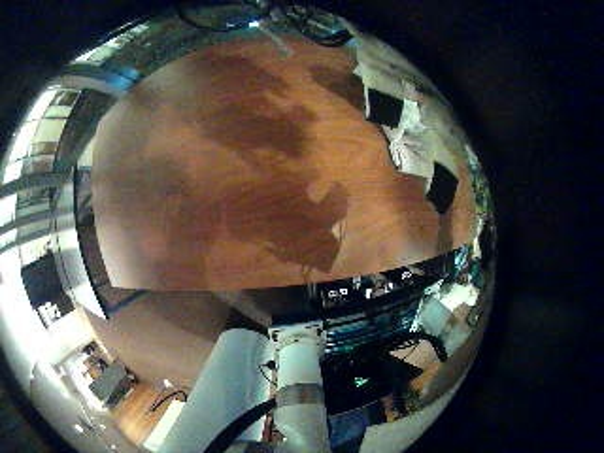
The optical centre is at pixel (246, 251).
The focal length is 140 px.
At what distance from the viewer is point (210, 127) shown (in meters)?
0.178

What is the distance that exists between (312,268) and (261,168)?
166 millimetres

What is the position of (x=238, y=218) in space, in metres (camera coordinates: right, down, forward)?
(-0.011, -0.050, 0.207)

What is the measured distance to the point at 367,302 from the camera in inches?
10.64

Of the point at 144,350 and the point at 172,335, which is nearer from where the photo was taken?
the point at 172,335

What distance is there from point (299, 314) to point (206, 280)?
237 millimetres

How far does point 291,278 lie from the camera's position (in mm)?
213

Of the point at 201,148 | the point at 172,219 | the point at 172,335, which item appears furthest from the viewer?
the point at 172,335

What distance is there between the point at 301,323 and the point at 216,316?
107.5 cm

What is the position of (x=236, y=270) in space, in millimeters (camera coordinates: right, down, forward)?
(-15, 32, 229)

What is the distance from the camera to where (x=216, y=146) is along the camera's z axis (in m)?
0.185

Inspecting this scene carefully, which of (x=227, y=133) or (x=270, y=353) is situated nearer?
(x=227, y=133)

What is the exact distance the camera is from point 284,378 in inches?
8.12

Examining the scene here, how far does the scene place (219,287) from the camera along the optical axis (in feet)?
0.800

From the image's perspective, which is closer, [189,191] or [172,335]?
[189,191]

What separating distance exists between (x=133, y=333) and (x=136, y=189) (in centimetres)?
267.6

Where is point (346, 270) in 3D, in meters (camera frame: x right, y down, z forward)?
(0.158, 0.031, 0.192)

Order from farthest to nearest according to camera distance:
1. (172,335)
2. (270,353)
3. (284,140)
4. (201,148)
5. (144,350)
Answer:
(144,350)
(172,335)
(270,353)
(201,148)
(284,140)

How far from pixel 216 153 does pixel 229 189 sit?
63 millimetres

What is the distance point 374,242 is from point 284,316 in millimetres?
257

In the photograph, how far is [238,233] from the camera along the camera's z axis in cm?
21.3

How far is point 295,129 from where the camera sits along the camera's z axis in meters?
0.157

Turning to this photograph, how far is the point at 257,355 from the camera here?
2.807ft
